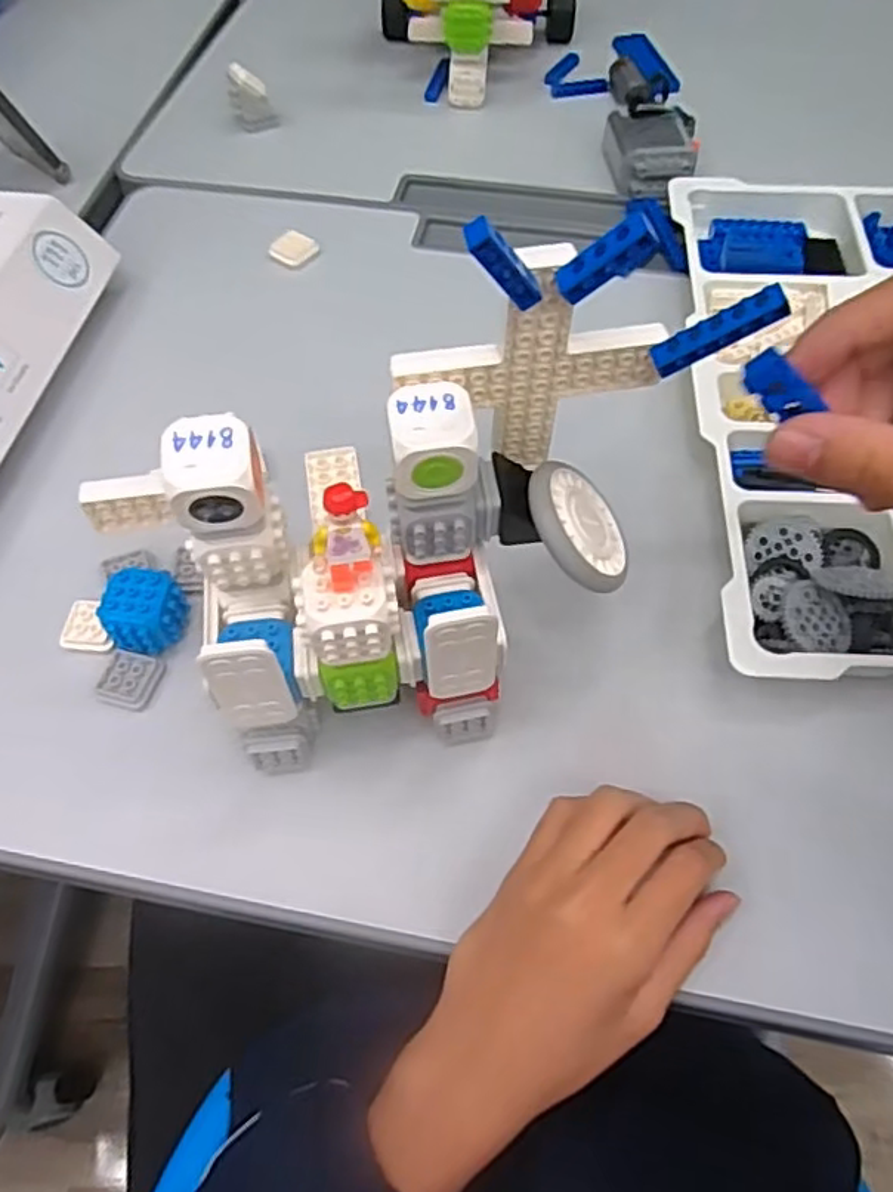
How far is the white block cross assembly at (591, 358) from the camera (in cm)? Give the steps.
Edge pixels: (391, 373), (789, 308)
Real size ≈ 14.4 cm
Size in pixels = sqrt((789 - 391)^2 + (373 - 308)^2) = 403 px
Focal length ≈ 830 px
Distance from the camera = focal length * real size / size in pixels = 830 * 14.4 / 403 = 29.7 cm
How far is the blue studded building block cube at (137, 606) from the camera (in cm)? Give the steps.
Edge pixels: (96, 611), (189, 611)
Real size ≈ 4.5 cm
Size in pixels = 189 - 96 = 93 px
Distance from the camera = focal length * real size / size in pixels = 830 * 4.5 / 93 = 40.2 cm
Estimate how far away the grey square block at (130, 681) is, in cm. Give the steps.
Edge pixels: (142, 655), (116, 707)
Real size ≈ 2.8 cm
Size in pixels = sqrt((142 - 116)^2 + (707 - 655)^2) = 58 px
Distance from the camera = focal length * real size / size in pixels = 830 * 2.8 / 58 = 40.1 cm
